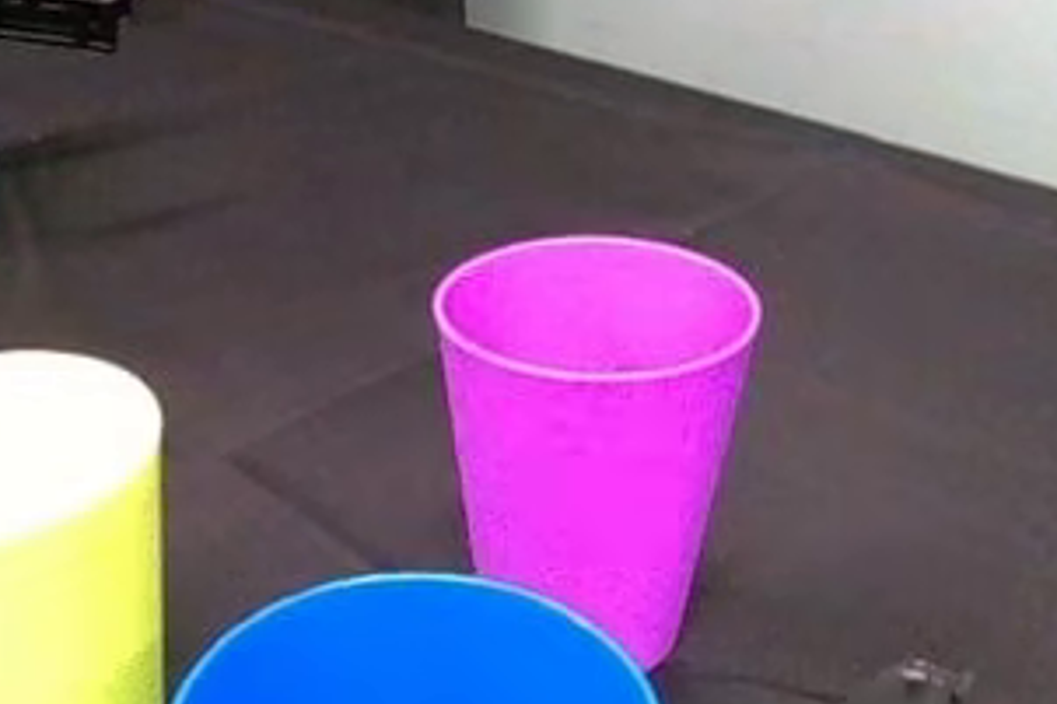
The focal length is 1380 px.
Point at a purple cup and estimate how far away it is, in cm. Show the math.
Location: (610, 492)
Edge pixels: (448, 403), (723, 472)
Size in the image = sqrt((723 - 448)^2 + (472 - 403)^2) = 284 px
True size: about 5.6 cm
Depth = focal length * true size / size in the image = 1380 * 5.6 / 284 = 27.2 cm
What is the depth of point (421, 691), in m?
0.210
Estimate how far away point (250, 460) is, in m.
0.383
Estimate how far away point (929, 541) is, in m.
0.337
